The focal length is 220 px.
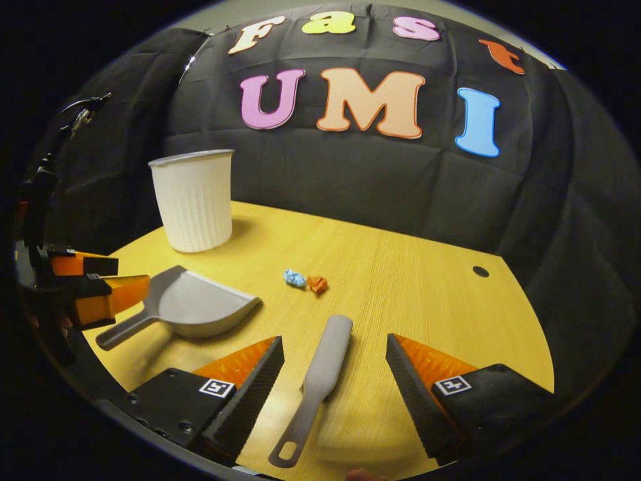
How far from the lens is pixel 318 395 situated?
0.161m

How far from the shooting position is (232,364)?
9.2cm

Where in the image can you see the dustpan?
(195, 307)

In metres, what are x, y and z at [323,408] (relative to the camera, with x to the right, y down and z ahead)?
(-0.002, 0.220, 0.176)

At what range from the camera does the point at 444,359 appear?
0.289 feet

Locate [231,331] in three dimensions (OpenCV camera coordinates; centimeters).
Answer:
(-13.8, 15.5, 28.0)

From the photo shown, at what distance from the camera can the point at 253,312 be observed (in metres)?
0.325

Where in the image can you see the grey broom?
[324,365]

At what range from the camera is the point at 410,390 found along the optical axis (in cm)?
7.3

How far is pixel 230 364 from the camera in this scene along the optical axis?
0.301 ft

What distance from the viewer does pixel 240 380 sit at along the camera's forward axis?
7.7 centimetres

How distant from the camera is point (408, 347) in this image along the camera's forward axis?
0.359 feet
